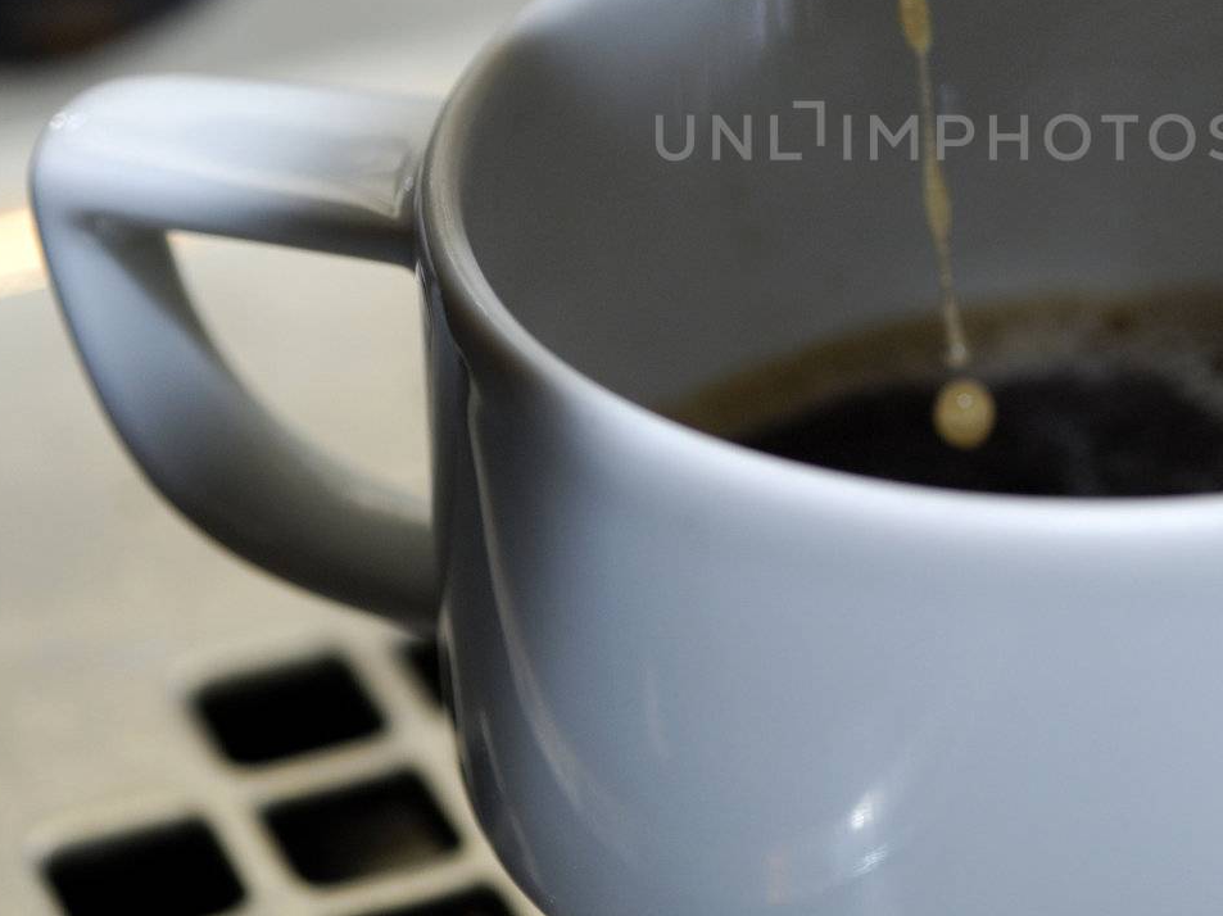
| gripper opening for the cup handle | 0.023m. |
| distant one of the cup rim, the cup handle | The cup handle. |
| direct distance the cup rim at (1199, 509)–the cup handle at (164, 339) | 0.084m. |
